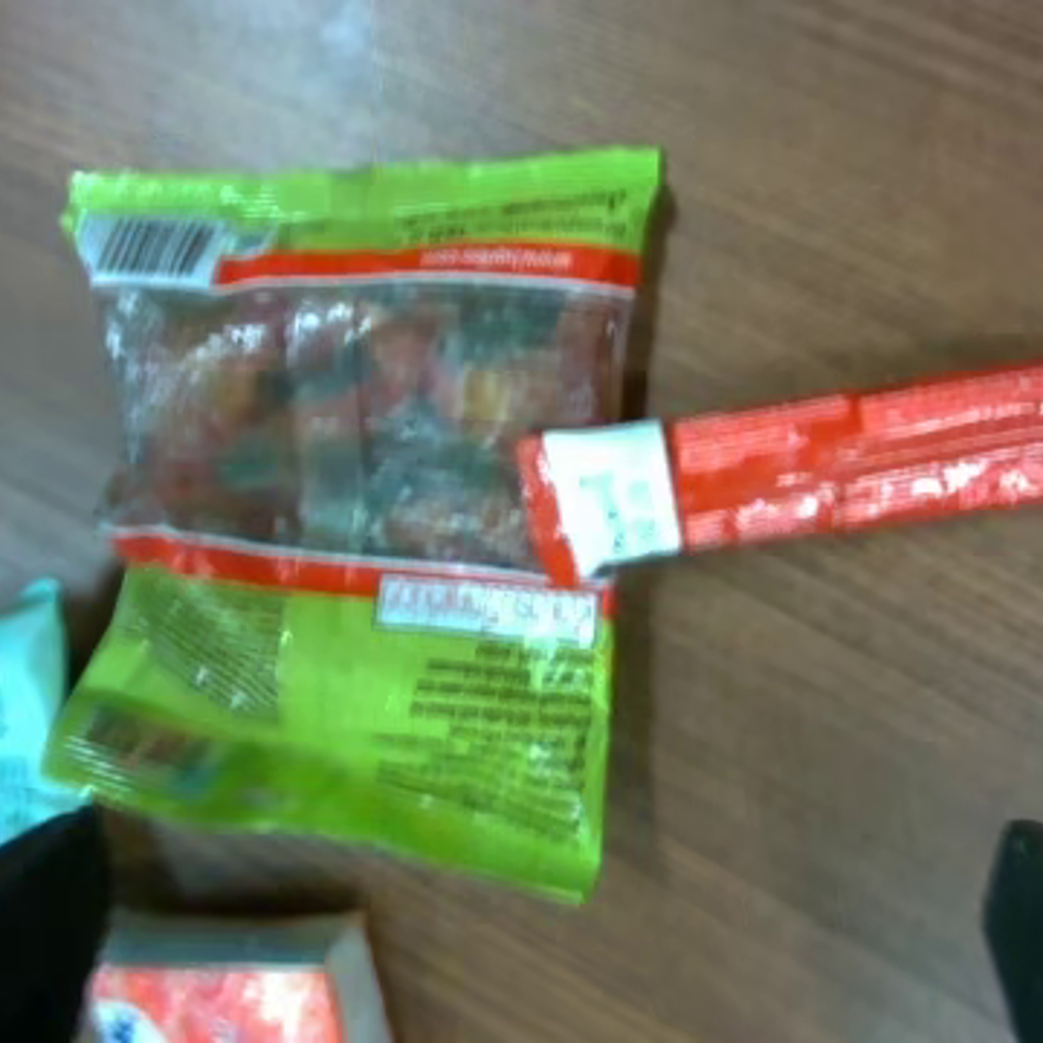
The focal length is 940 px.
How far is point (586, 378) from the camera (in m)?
0.209
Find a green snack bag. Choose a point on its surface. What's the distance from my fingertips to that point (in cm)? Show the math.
Where the fingertips would meet: at (545, 863), depth ≈ 9.5 cm
Green snack bag: at (346, 679), depth ≈ 21.4 cm
Ahead = object depth - fingertip depth = 21.4 - 9.5 = 11.9 cm
Right of the fingertips ≈ -4.6 cm
Down from the fingertips ≈ 0.2 cm
Distance = √(ahead² + right² + down²) = √(11.9² + (-4.6)² + 0.2²) = 12.8 cm
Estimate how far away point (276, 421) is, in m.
0.218
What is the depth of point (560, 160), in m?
0.217
